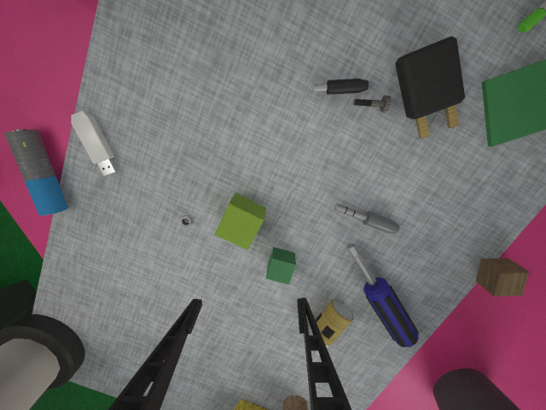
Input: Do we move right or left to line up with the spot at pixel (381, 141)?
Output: Right
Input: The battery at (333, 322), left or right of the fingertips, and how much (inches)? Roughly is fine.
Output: 3 in right
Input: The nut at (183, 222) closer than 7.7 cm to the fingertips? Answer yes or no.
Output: No
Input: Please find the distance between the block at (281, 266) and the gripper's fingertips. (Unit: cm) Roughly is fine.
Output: Around 9 cm
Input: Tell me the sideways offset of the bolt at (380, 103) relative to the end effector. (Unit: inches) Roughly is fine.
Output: 4 in right
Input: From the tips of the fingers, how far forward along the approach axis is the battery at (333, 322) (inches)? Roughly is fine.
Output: Around 3 in
